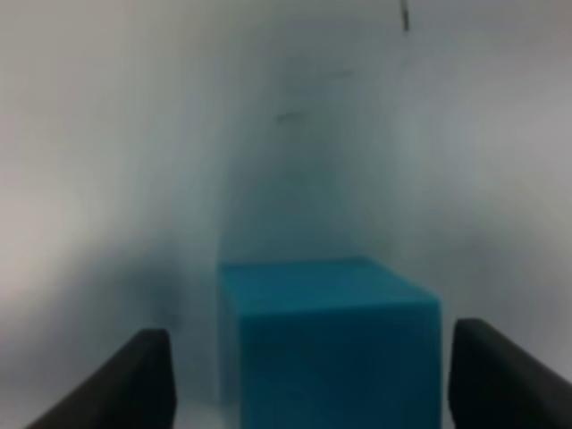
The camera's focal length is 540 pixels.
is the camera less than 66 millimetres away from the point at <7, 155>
Nope
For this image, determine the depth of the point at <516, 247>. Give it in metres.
0.147 metres
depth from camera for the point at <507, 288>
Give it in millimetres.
148 millimetres
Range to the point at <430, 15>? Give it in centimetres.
13.8 centimetres
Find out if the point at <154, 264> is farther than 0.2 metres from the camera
Nope
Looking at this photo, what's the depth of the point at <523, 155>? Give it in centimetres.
14.5 centimetres
